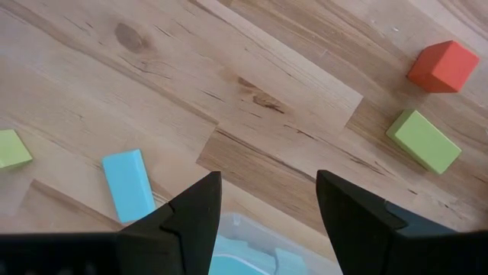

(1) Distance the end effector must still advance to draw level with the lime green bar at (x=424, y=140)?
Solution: ~0.109 meters
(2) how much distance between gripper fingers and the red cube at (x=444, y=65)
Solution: ~0.185 meters
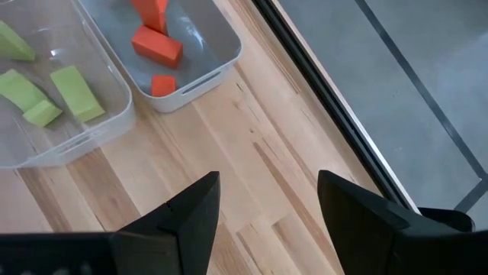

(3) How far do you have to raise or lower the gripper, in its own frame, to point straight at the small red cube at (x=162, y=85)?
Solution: 0.005 meters up
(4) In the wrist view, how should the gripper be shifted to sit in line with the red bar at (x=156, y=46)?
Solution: 0.139 meters to the left, then 0.055 meters up
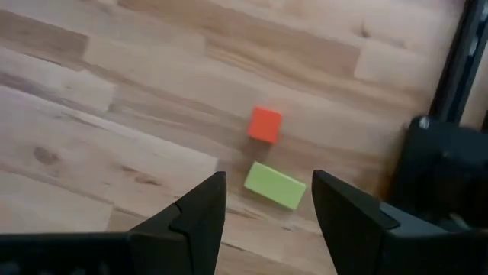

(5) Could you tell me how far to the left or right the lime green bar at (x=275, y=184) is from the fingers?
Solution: 0.017 meters to the right
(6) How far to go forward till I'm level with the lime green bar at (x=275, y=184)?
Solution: ~0.132 meters
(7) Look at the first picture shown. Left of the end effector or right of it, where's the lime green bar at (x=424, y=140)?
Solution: right
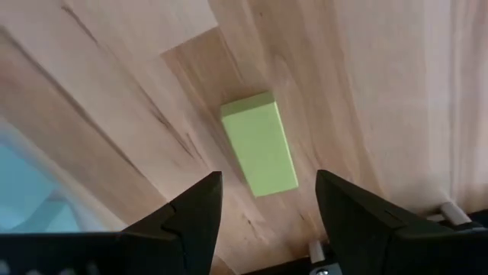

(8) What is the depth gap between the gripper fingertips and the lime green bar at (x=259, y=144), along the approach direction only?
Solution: ~0.029 meters
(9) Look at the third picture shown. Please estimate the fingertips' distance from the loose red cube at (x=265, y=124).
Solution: ~0.142 meters
